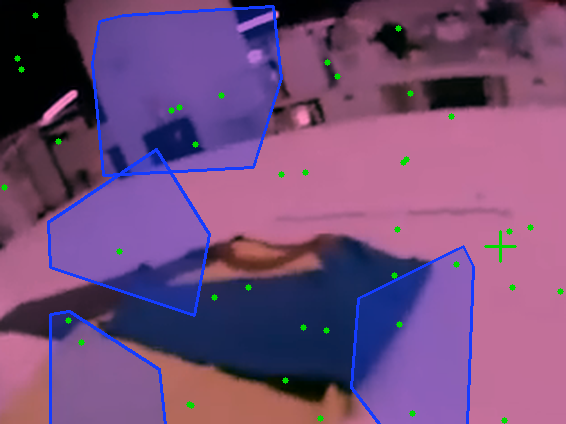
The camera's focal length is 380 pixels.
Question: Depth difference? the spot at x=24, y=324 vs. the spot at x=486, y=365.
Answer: ~0.28 m

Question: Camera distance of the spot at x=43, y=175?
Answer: ~5.38 m

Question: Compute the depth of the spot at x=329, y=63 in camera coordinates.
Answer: ~2.40 m

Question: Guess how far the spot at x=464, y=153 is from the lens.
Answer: ~0.56 m

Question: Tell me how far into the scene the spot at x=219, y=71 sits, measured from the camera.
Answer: ~3.00 m

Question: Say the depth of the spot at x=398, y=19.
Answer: ~5.27 m

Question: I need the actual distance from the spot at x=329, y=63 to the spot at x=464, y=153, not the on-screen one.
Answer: ~2.05 m

